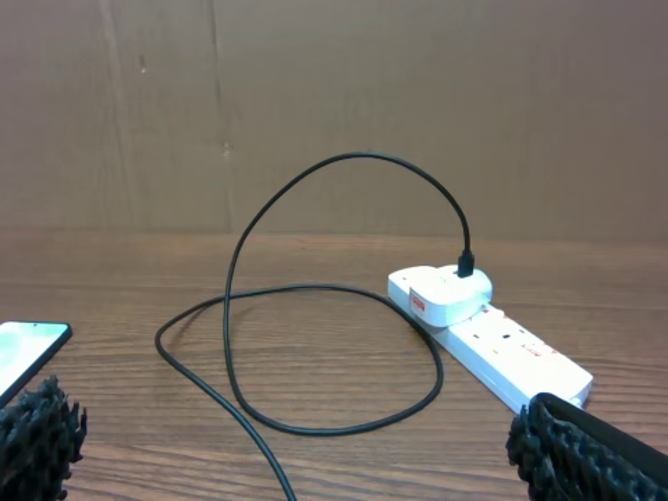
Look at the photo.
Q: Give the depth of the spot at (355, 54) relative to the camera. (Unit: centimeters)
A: 54.9 cm
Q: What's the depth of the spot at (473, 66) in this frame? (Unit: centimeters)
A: 54.8 cm
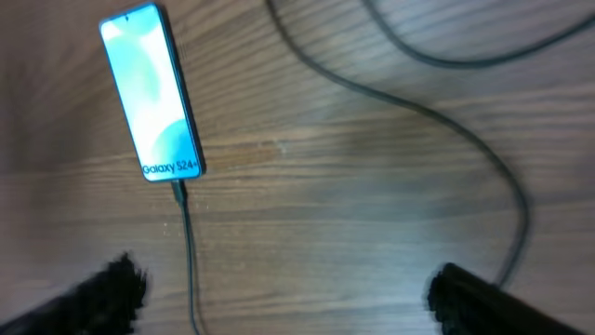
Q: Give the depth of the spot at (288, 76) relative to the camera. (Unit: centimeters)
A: 24.3 cm
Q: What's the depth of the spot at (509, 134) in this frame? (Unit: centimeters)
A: 20.3 cm
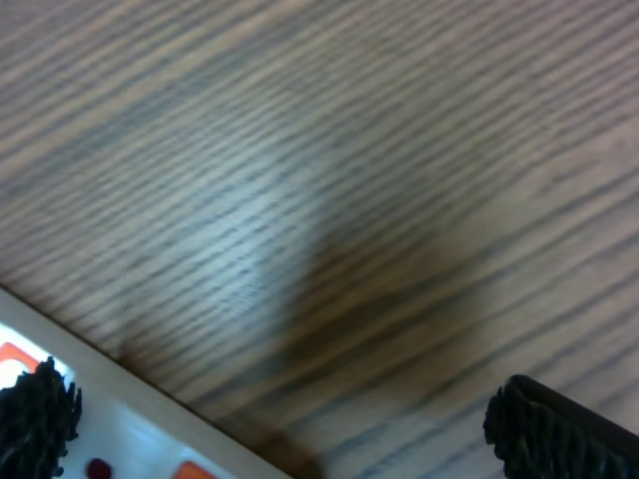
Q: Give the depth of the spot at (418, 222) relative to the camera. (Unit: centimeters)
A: 12.5 cm
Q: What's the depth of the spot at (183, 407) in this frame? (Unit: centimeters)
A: 11.9 cm
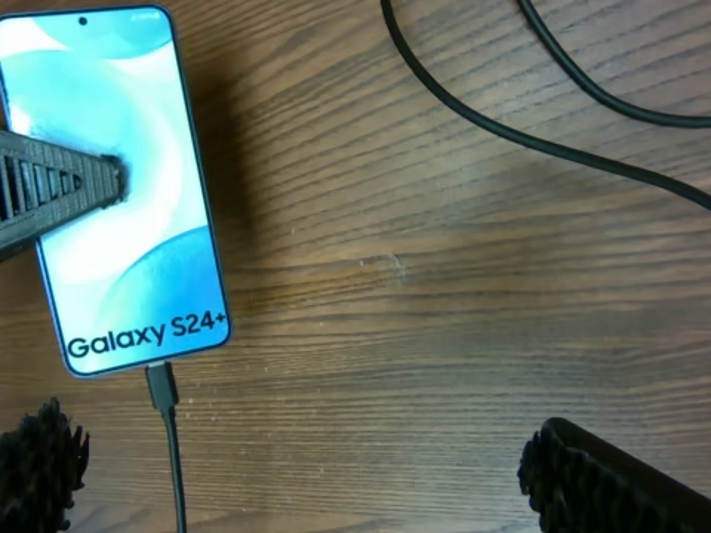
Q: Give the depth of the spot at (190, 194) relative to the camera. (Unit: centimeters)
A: 20.9 cm
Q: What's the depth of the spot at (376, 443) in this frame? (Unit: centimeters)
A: 28.0 cm
